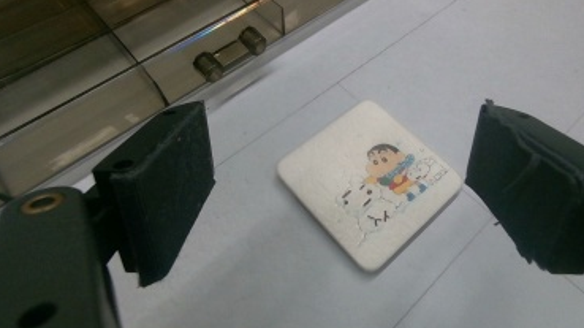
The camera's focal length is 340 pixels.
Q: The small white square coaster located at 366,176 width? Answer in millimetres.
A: 57 mm
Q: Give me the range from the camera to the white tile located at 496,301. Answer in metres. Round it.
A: 0.12 m
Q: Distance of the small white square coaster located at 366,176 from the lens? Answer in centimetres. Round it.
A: 14 cm
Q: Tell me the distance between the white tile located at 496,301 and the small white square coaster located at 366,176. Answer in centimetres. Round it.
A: 6 cm
